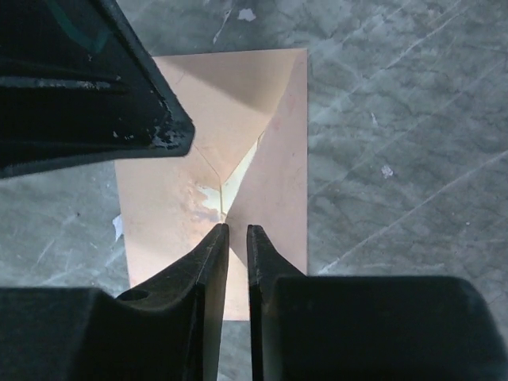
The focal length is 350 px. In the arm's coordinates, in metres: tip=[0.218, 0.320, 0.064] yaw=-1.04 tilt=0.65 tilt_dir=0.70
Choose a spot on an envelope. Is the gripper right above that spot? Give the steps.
Envelope: pixel (234, 184)
Going straight down, the gripper lands at: (254, 200)
Error right in the picture ≈ -0.012 m
Error up in the picture ≈ 0.009 m
Picture right, in the arm's axes = (cos(yaw), sin(yaw)) = (cos(-1.04), sin(-1.04)) = (0.506, -0.862)
Picture up, in the arm's axes = (-sin(yaw), cos(yaw)) = (0.862, 0.506)
Move = error right * picture right + error up * picture up = -0.012 * (0.506, -0.862) + 0.009 * (0.862, 0.506) = (0.002, 0.015) m
Target = tip + move = (0.218, 0.320) + (0.002, 0.015) = (0.220, 0.335) m
Length of the move = sqrt(0.002^2 + 0.015^2) = 0.015 m
Lined up (within 0.02 m)? 0.015 < 0.02, so yes
